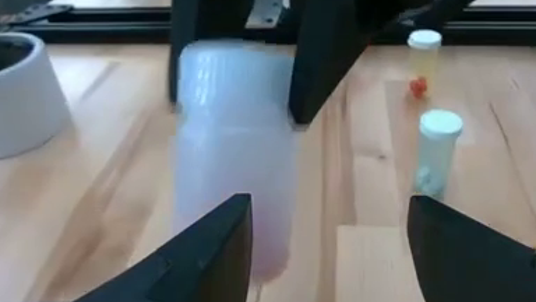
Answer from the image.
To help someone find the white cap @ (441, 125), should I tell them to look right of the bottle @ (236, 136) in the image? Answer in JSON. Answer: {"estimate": "yes"}
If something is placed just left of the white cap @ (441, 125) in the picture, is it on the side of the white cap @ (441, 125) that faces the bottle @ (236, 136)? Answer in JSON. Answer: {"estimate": "yes"}
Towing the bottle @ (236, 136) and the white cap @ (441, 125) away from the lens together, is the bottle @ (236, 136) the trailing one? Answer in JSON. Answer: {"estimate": "yes"}
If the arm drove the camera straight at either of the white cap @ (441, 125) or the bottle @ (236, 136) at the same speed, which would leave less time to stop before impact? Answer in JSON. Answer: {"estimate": "the bottle"}
